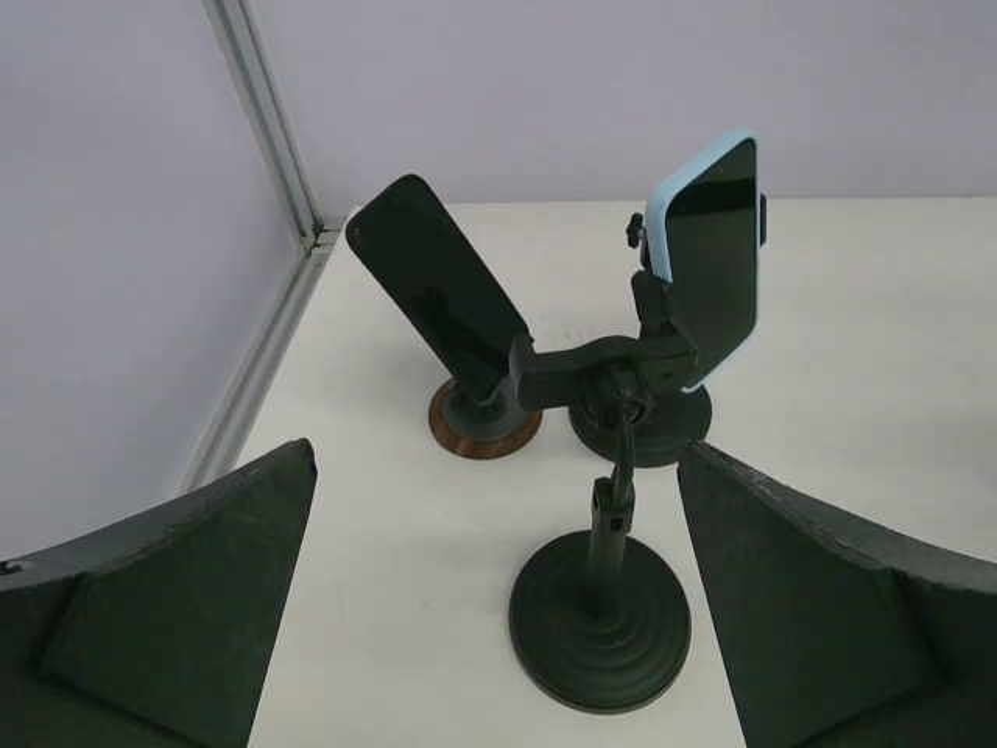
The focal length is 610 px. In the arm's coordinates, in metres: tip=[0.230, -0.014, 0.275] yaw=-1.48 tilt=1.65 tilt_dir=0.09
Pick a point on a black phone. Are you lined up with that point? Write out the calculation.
Black phone: at (436, 289)
Going straight down, the gripper lands at: (545, 742)
Error right in the image ≈ -0.056 m
Error up in the image ≈ 0.235 m
Image right, in the arm's axes = (cos(yaw), sin(yaw)) = (cos(-1.48), sin(-1.48)) = (0.091, -0.996)
Image up, in the arm's axes = (-sin(yaw), cos(yaw)) = (0.996, 0.091)
Move = error right × image right + error up × image up = -0.056 × (0.091, -0.996) + 0.235 × (0.996, 0.091) = (0.229, 0.077) m
Goal = tip + move = (0.230, -0.014) + (0.229, 0.077) = (0.459, 0.063) m
Distance to move = √(0.229² + 0.077²) = 0.242 m
Lined up (within 0.02 m)? 0.242 ≥ 0.02, so no
